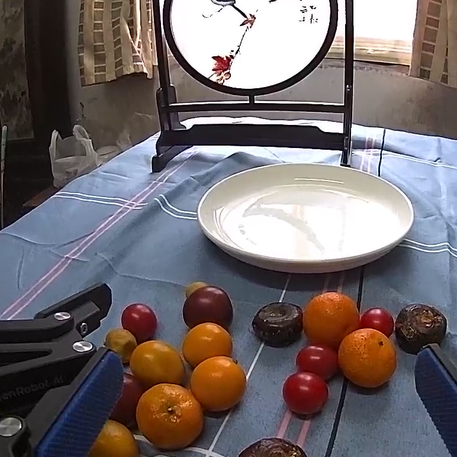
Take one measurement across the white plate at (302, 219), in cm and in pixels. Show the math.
Physical size ≈ 24.7 cm
Edge pixels: (197, 216), (412, 220)
Size in the image = √((412 - 197)² + (220 - 216)²) = 215 px
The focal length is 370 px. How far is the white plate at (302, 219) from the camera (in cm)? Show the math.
Distance from the camera = focal length · physical size / size in the image = 370 · 24.7 / 215 = 42.5 cm
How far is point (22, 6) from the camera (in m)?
1.10
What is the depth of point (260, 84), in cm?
58.9
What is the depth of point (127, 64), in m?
1.13
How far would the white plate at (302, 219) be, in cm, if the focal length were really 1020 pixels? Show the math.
Distance from the camera = focal length · physical size / size in the image = 1020 · 24.7 / 215 = 117.2 cm
